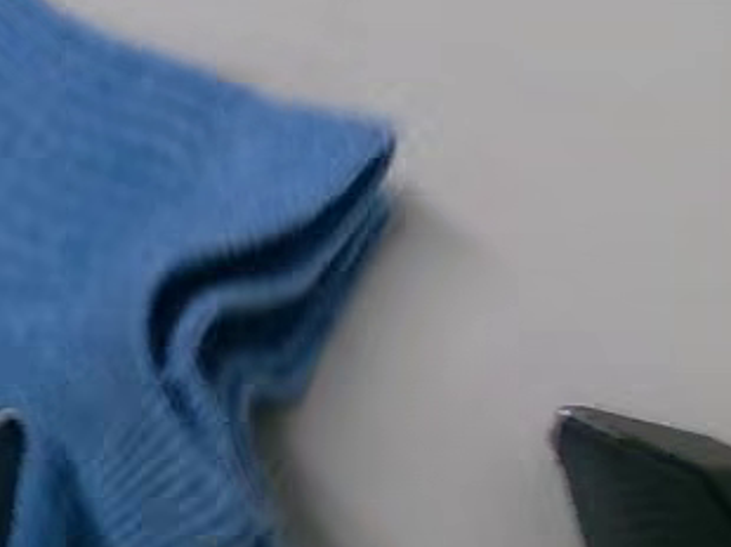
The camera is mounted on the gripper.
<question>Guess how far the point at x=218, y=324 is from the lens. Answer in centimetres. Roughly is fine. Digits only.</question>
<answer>11</answer>
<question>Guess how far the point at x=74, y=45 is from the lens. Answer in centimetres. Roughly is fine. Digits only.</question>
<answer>13</answer>
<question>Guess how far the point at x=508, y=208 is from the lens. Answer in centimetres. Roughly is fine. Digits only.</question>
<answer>12</answer>
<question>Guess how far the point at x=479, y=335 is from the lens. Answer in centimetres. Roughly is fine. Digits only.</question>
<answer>11</answer>
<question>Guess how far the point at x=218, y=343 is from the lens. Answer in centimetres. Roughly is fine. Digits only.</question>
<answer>11</answer>
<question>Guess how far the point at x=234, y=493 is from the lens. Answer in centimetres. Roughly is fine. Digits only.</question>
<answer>10</answer>
